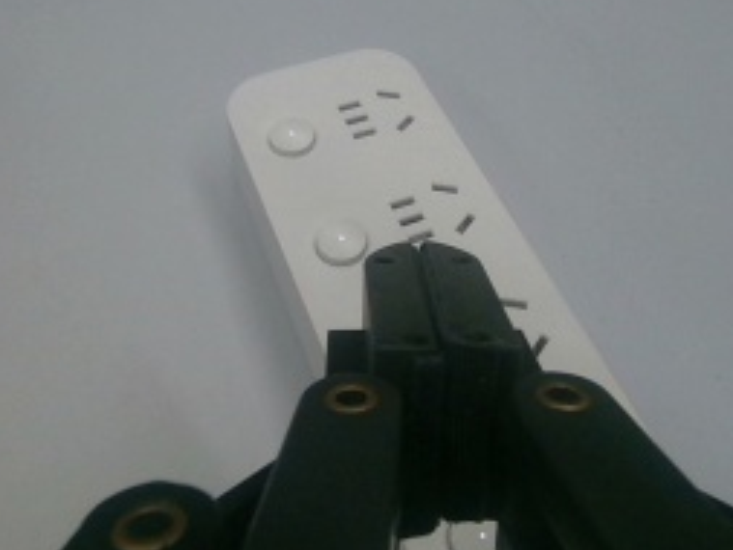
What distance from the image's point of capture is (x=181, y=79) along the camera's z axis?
0.820ft

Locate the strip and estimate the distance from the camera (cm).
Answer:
(357, 180), 18.9 cm

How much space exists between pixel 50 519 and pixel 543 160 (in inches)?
7.88

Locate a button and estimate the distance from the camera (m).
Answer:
(340, 241), 0.176 m

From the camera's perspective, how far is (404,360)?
0.249 feet

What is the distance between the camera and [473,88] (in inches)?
10.11

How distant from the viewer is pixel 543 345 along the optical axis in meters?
0.166

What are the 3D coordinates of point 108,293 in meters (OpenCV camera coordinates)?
(-0.083, 0.006, 0.201)

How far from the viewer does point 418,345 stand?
0.254 feet

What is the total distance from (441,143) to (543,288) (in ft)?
0.186

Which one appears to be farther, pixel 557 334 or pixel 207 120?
pixel 207 120

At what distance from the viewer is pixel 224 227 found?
0.711ft

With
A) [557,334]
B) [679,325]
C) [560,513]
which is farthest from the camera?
[679,325]

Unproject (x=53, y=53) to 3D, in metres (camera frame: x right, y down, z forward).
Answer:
(-0.130, -0.092, 0.253)

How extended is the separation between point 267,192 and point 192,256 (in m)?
0.042

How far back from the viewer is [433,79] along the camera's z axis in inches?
10.16

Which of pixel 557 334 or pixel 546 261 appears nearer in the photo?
pixel 557 334

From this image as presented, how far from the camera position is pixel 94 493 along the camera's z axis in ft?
0.563

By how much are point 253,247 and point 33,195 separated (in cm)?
8.2
